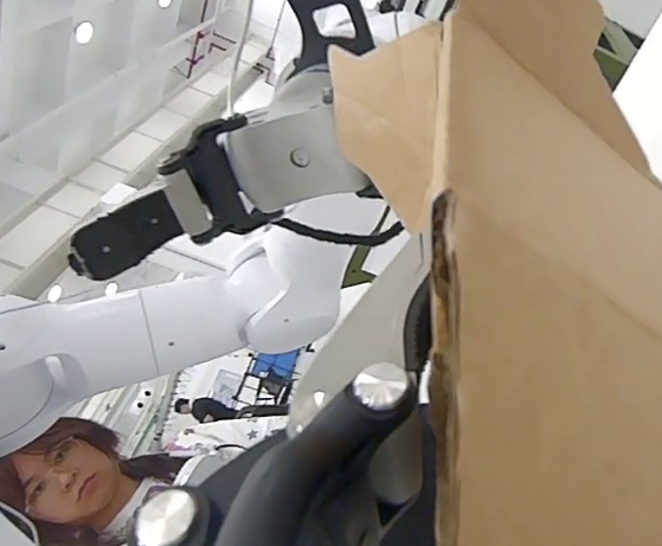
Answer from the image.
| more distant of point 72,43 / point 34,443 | Point 72,43. |
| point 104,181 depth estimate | 6259 mm. |
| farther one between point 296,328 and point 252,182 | Point 296,328. |
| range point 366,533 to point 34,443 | 1105 mm. |
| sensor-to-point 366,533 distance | 80 mm. |
